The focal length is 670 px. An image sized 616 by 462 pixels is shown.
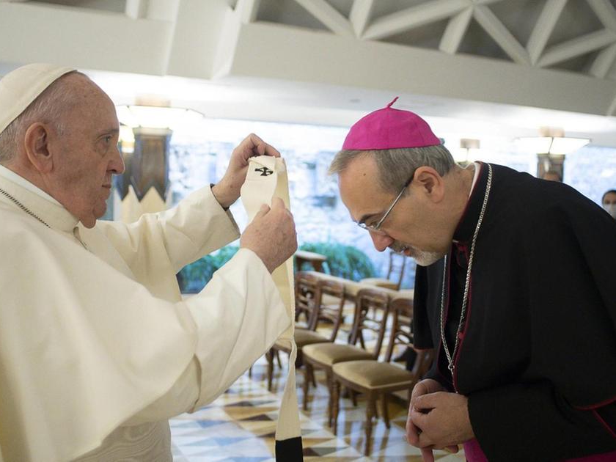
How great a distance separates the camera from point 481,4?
8087mm

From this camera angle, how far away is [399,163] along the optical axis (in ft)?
5.81

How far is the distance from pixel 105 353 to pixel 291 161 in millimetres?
12010

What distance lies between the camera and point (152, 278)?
2.33 meters

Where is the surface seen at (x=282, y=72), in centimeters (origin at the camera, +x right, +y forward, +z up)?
(-28, 728, 173)

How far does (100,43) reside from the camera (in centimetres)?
660

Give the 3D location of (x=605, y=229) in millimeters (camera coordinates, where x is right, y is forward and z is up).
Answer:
(728, 1647, 3)

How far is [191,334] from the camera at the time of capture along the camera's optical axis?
145 cm

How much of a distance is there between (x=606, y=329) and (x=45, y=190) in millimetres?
1431

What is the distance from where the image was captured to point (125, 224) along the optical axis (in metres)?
2.38

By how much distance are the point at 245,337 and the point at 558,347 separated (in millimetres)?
742

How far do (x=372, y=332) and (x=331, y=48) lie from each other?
14.8 feet

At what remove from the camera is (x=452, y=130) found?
1222cm

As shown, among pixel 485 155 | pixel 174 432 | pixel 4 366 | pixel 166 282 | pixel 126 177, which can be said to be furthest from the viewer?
pixel 485 155

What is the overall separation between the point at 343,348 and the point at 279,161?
4075mm

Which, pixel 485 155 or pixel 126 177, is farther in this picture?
pixel 485 155

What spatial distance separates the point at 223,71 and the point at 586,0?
514 cm

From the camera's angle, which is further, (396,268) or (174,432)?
(396,268)

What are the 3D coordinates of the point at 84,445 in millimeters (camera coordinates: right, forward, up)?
(-471, 1397, -452)

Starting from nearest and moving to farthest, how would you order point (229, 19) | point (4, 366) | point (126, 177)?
point (4, 366)
point (229, 19)
point (126, 177)

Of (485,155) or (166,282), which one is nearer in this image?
(166,282)

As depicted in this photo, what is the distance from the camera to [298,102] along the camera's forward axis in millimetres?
8921

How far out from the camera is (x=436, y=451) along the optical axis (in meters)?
5.13
